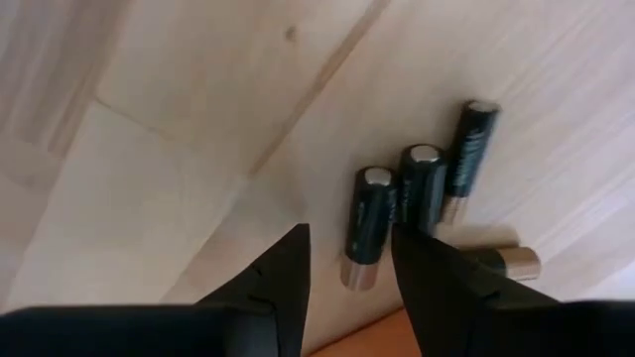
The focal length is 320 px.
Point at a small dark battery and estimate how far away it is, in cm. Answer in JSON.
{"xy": [466, 153], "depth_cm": 9.9}
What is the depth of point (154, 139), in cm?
8.9
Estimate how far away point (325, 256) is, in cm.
12.7
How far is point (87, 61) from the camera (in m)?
0.076
